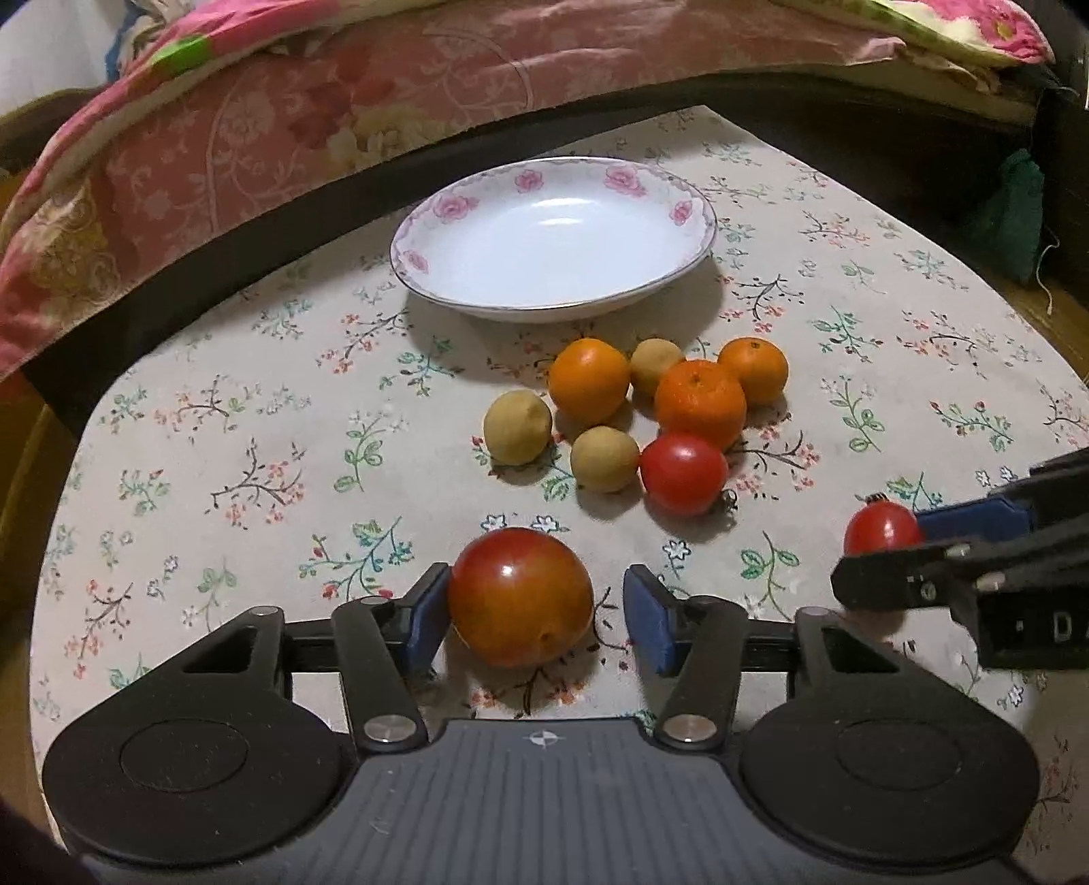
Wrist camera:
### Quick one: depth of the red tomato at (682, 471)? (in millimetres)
168 mm or so.

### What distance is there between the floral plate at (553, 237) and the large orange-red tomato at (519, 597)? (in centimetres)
Close to 24.0 cm.

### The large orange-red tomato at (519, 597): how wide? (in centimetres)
Roughly 4.2 cm.

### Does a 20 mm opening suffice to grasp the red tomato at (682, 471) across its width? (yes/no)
no

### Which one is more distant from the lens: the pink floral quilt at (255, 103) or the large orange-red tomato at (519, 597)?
The pink floral quilt, by depth.

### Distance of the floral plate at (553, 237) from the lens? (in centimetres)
29.7 cm from the camera.

